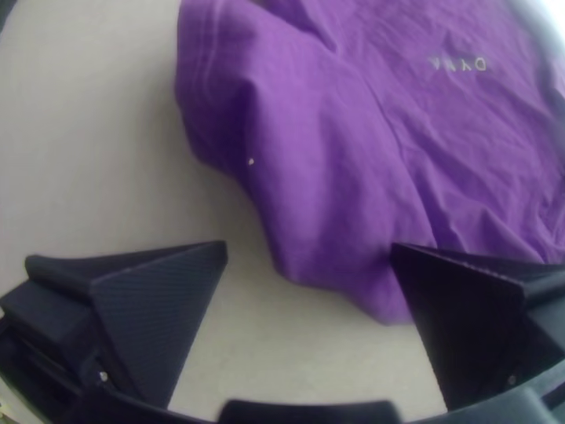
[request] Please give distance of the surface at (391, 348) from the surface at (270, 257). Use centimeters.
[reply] 9.3
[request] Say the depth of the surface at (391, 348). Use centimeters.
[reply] 14.0
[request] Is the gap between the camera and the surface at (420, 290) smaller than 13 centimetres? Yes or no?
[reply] yes
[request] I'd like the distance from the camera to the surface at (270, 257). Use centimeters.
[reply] 14.0
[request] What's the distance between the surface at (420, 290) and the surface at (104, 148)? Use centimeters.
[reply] 17.9
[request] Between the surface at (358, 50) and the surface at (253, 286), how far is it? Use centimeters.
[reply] 15.3
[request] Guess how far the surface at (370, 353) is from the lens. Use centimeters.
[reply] 13.9
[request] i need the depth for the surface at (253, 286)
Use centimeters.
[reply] 13.9
